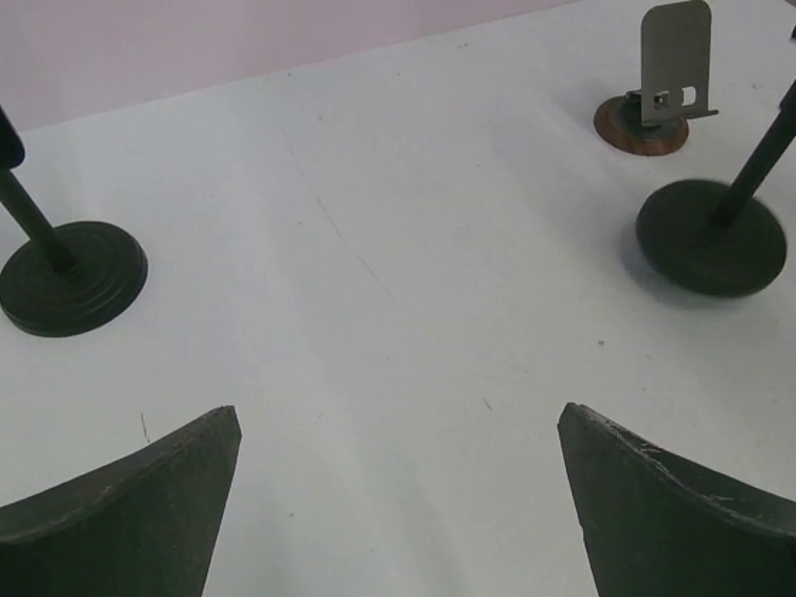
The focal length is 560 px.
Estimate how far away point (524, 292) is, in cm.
45.1
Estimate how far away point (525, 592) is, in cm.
32.7
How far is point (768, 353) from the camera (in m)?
0.419
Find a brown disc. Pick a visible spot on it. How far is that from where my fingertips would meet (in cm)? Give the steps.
Where the fingertips would meet: at (399, 410), depth ≈ 14.9 cm
Brown disc: at (626, 135), depth ≈ 54.4 cm
Forward = object depth − fingertip depth = 54.4 − 14.9 = 39.5 cm
Right of the fingertips ≈ 21.9 cm
Down from the fingertips ≈ -22.5 cm
Distance = √(forward² + right² + down²) = √(39.5² + 21.9² + (-22.5)²) = 50.5 cm
